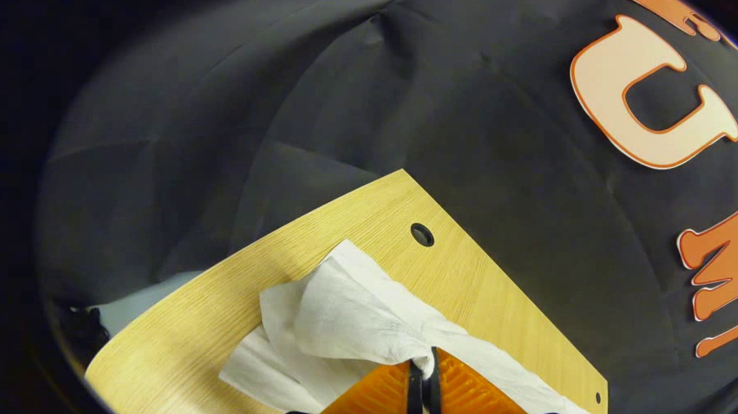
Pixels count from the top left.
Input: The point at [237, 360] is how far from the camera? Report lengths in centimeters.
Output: 18.5 cm
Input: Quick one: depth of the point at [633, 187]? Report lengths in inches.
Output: 11.3 in
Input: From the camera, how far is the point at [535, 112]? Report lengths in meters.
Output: 0.369 m
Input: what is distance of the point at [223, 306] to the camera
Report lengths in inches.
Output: 8.8 in
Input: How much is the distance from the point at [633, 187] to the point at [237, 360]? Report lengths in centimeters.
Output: 64.6 cm
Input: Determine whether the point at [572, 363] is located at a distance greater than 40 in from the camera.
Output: no
